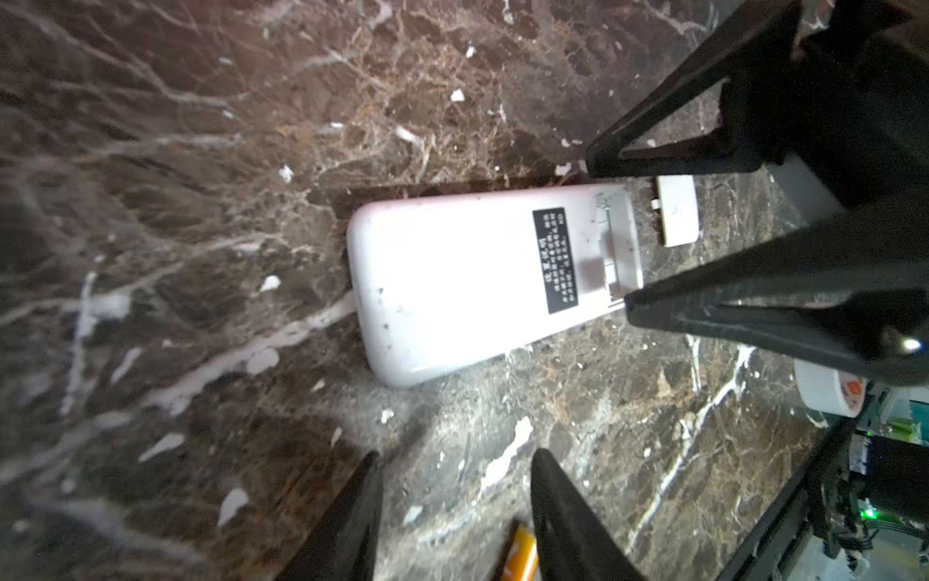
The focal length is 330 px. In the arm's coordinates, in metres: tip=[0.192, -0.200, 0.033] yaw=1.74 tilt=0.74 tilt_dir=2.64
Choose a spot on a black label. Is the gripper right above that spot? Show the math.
Black label: pixel (555, 258)
Where the gripper would land: (417, 441)
Error right in the image: about 0.048 m
Error up in the image: about 0.061 m
Image right, in the arm's axes = (cos(yaw), sin(yaw)) = (cos(1.74), sin(1.74)) = (-0.168, 0.986)
Image up, in the arm's axes = (-sin(yaw), cos(yaw)) = (-0.986, -0.168)
Move = error right * image right + error up * image up = 0.048 * (-0.168, 0.986) + 0.061 * (-0.986, -0.168) = (-0.068, 0.037) m
Target = tip + move = (0.192, -0.200) + (-0.068, 0.037) = (0.124, -0.163) m
Length of the move = sqrt((-0.068)^2 + 0.037^2) = 0.077 m
Lined up (within 0.02 m)? 0.077 >= 0.02, so no
